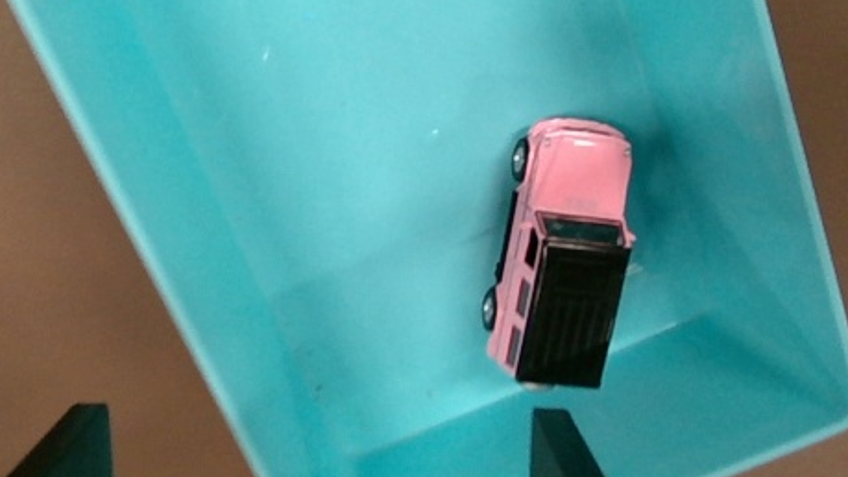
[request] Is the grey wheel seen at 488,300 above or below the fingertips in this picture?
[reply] above
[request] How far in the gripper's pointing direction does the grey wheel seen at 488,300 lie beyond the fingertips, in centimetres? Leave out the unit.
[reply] 16.3
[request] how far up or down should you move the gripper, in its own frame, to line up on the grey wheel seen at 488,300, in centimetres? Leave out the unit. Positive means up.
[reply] -2.2
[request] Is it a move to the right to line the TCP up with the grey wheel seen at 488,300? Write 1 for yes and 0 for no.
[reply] 1
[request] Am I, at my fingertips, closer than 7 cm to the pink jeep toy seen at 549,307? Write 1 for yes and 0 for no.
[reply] 0
